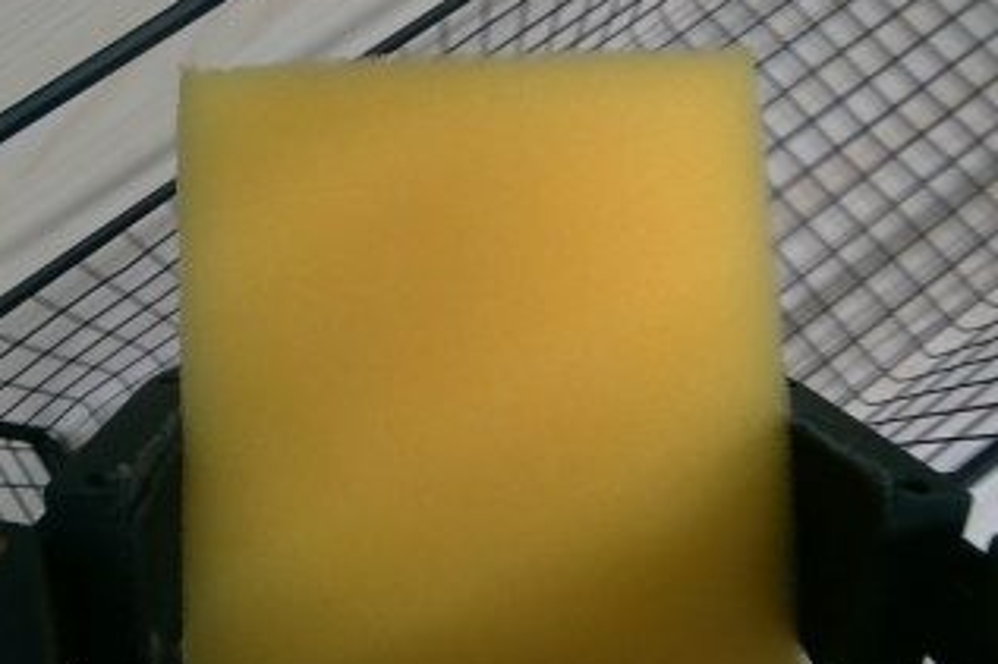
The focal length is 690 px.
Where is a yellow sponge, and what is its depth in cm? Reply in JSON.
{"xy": [480, 404], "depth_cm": 7.5}
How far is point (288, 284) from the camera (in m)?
0.07
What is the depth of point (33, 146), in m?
0.24
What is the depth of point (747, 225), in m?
0.08
